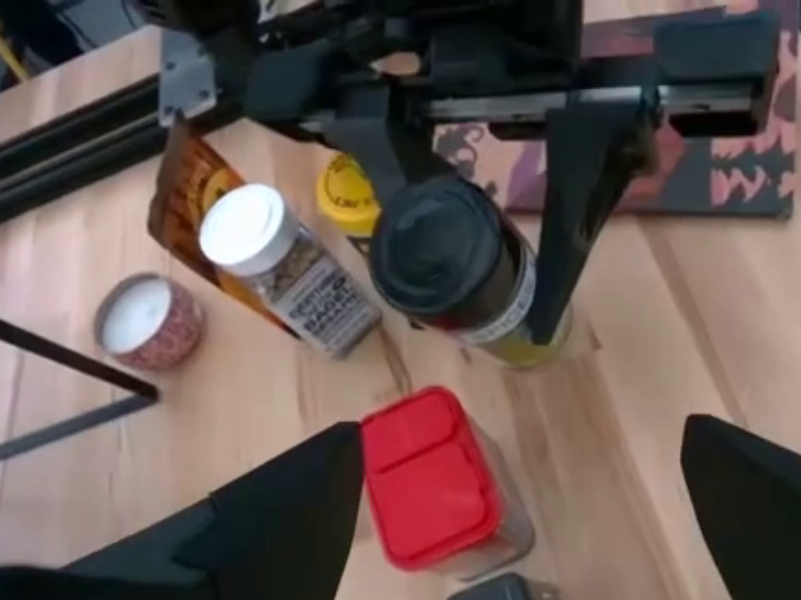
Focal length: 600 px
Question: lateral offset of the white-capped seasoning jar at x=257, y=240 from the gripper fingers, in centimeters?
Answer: left by 11.2 centimeters

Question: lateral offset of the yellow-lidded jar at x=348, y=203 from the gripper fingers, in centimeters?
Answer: left by 6.8 centimeters

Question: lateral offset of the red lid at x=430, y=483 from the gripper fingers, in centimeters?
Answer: left by 2.9 centimeters

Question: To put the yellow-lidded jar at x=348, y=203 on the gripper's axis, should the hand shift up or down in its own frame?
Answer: up

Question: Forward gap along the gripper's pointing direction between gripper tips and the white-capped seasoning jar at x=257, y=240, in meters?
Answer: 0.175 meters

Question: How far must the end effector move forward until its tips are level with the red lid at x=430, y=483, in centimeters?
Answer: 10.1 centimeters

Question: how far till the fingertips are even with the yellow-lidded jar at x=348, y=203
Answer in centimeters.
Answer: 17.3 centimeters

